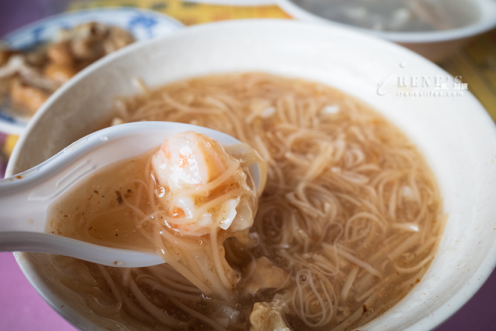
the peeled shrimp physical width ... 1.0 in
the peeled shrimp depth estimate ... 4.8 in
